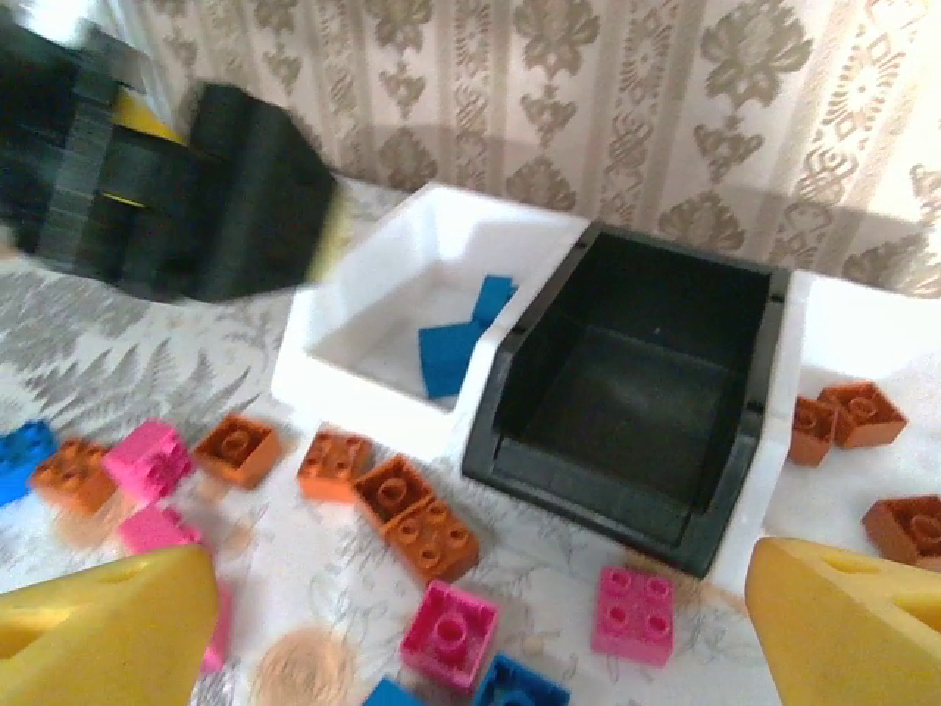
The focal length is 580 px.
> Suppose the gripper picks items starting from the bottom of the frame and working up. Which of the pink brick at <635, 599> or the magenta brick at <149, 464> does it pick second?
the magenta brick
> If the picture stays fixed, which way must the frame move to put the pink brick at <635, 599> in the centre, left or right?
right
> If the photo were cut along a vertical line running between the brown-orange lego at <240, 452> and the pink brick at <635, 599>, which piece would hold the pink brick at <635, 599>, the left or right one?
right
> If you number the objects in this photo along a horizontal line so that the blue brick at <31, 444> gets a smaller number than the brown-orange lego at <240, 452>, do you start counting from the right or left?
left
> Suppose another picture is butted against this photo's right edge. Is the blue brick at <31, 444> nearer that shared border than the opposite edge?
no
